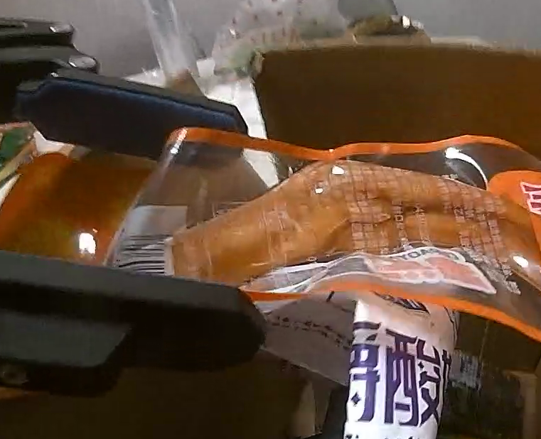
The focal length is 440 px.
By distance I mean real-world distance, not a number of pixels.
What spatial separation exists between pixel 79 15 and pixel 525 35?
133.7cm

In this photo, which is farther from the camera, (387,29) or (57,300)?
(387,29)

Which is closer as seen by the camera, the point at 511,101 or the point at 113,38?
the point at 511,101

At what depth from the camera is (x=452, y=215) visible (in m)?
0.10

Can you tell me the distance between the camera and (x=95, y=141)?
102mm

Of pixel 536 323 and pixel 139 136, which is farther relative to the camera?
pixel 139 136

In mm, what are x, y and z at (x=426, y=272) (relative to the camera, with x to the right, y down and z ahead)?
(31, 10, 84)

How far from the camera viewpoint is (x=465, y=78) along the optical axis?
127 mm

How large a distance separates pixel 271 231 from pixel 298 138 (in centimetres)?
8.2

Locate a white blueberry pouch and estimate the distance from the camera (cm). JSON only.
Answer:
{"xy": [386, 415], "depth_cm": 7.7}

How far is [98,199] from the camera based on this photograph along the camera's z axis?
0.12m

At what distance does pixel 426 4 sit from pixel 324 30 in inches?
24.47

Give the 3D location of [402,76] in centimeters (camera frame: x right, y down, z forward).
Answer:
(4.1, -4.9, 13.6)

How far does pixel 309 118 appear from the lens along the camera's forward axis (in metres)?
0.16

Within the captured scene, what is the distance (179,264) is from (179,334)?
0.03 meters

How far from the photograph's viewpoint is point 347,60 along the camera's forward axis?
140 mm

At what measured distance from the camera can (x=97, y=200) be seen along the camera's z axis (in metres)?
0.12

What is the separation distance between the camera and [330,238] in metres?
0.09
